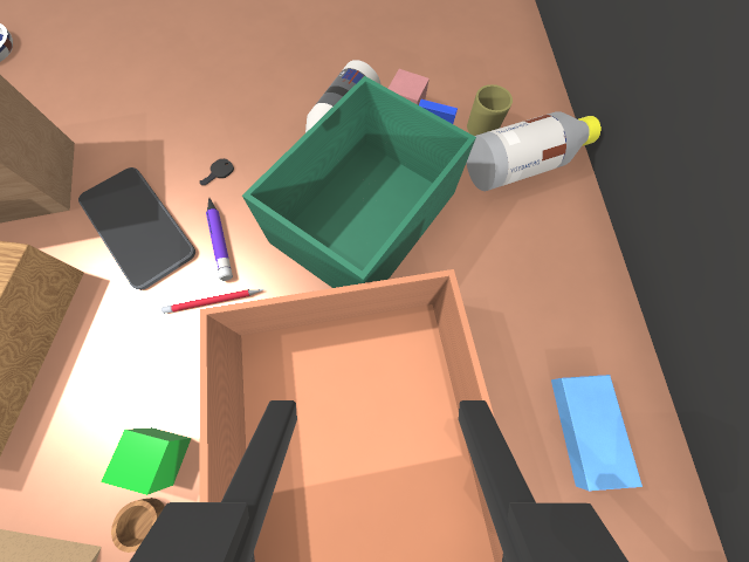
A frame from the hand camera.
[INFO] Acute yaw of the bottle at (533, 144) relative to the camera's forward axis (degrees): 66
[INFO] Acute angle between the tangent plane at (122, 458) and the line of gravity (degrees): 90
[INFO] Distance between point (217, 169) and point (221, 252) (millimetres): 113
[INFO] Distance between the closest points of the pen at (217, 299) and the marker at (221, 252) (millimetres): 15
